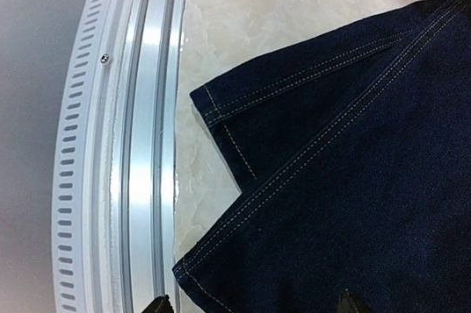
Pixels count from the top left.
What is the forward (approach-axis) distance from the jaw tips to the metal rail at x=144, y=123?
(A) 114.3 cm (B) 59.4 cm (C) 30.8 cm (D) 16.0 cm
(D)

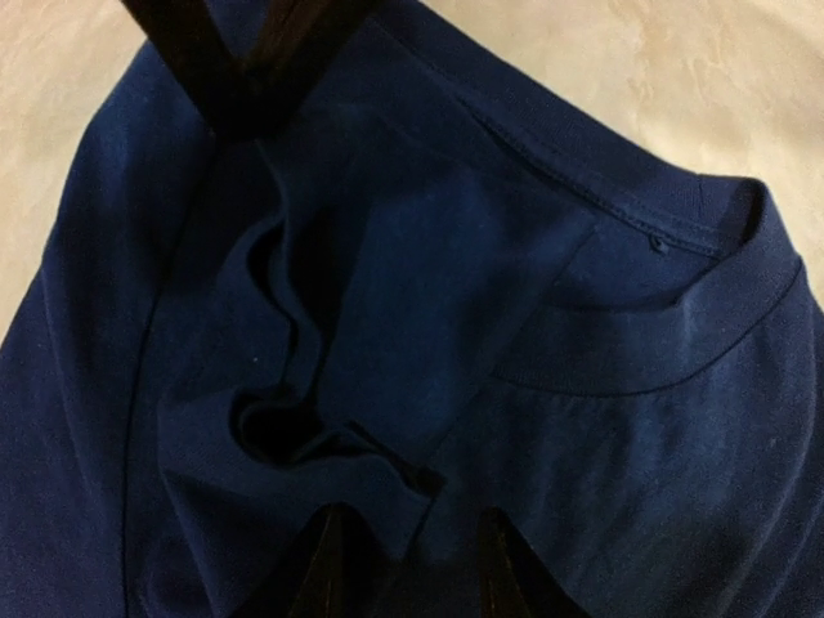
What is the forward (approach-axis) distance from the jaw tips to the ribbed collar at x=671, y=349?
2.6 cm

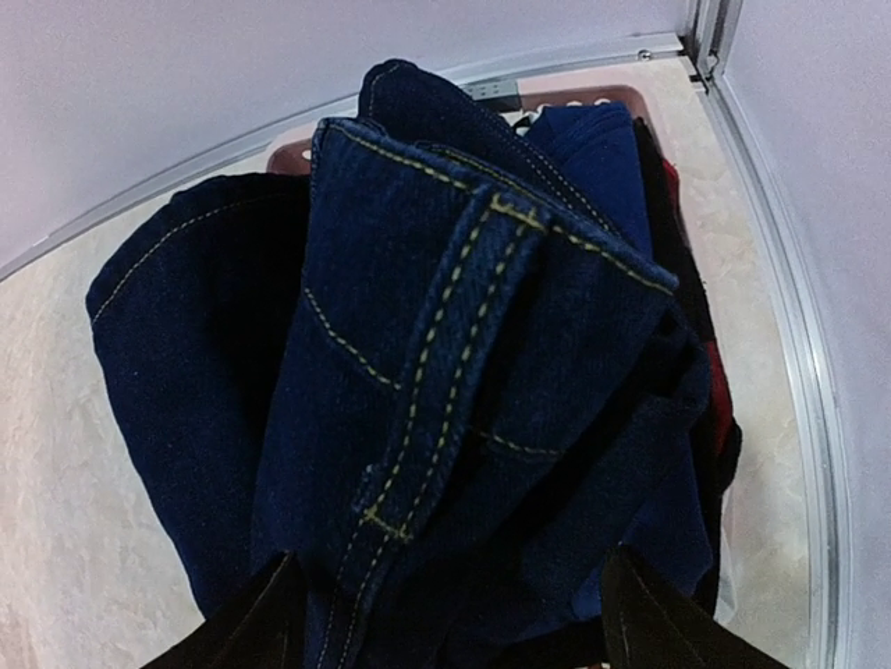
What is the forward (approach-axis) distance from the jaw tips to the navy garment at x=592, y=148?
(A) 11.5 cm (B) 6.6 cm (C) 20.1 cm
(A)

